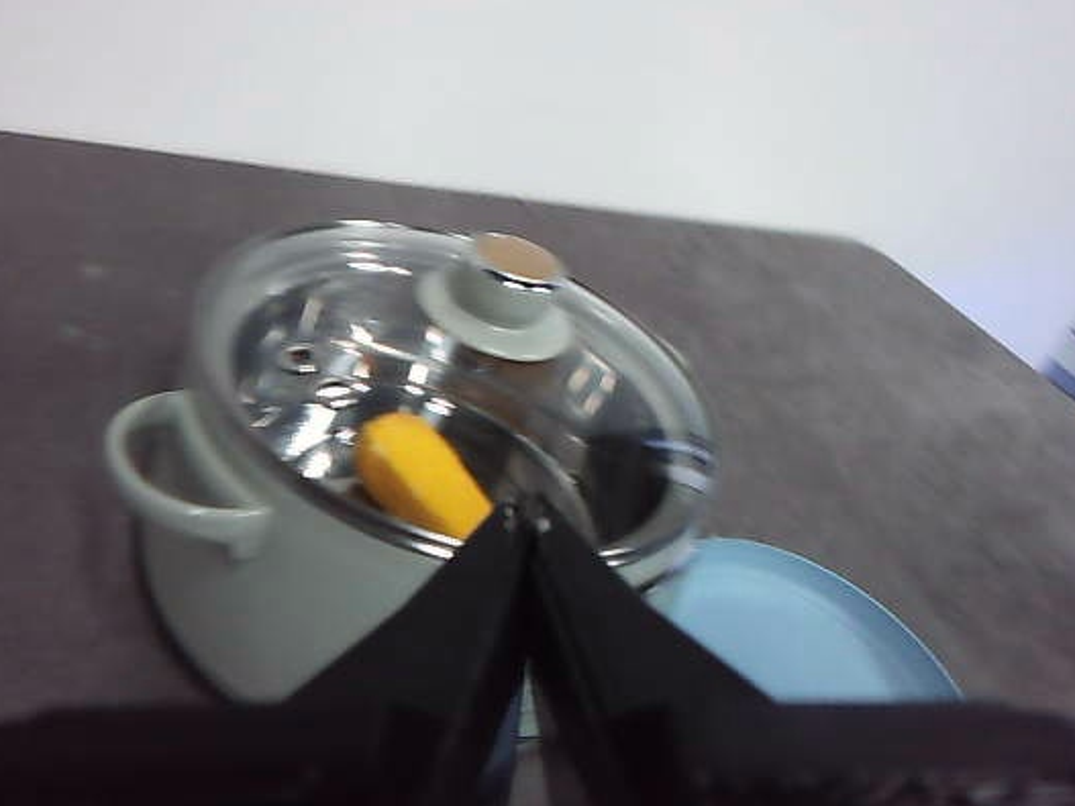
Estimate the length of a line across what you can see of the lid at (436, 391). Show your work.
Actual size ≈ 23.8 cm
Edges: (192, 368), (706, 418)
Size in pixels = √((706 − 192)² + (418 − 368)²) = 516 px
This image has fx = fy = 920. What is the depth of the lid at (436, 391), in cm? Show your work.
Depth = focal length × actual size / size in pixels = 920 × 23.8 / 516 = 42.4 cm
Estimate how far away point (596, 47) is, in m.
0.911
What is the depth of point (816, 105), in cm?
106.5
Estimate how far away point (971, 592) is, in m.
0.639
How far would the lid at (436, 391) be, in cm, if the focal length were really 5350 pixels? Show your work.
Depth = focal length × actual size / size in pixels = 5350 × 23.8 / 516 = 246.8 cm
